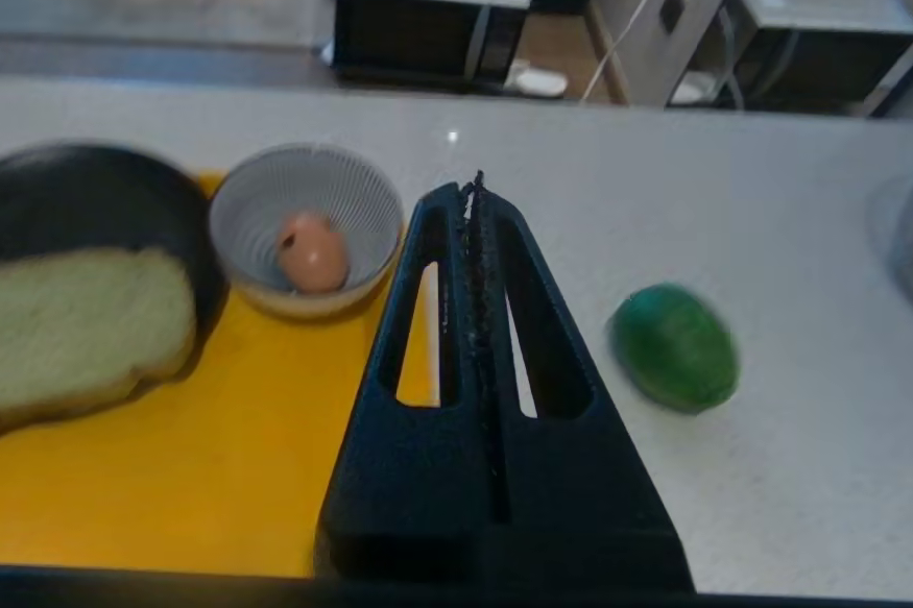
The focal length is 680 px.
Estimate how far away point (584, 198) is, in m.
0.514
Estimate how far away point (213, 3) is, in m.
1.829
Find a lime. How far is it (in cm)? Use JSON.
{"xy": [672, 346], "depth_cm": 39.3}
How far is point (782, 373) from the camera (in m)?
0.448
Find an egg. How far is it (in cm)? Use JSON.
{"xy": [310, 254], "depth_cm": 40.1}
